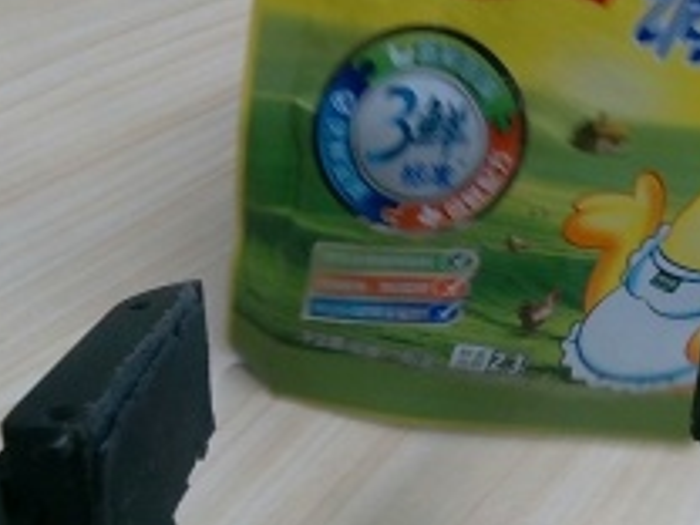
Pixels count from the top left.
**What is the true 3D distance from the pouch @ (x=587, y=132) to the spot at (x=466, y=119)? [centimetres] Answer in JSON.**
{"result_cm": 2.6}

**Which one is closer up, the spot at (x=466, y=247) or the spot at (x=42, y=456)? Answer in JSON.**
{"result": "spot at (x=42, y=456)"}

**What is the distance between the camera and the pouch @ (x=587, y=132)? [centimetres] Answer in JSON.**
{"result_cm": 15.4}

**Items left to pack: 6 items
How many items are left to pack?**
There are 6 items left to pack.

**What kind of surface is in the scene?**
It is a pale surface with a light wood-grain pattern.

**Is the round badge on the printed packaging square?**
No, it is round.

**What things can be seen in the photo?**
A colourful printed bag and a black gripper jaw are in view, with a bit of something black at the right edge.

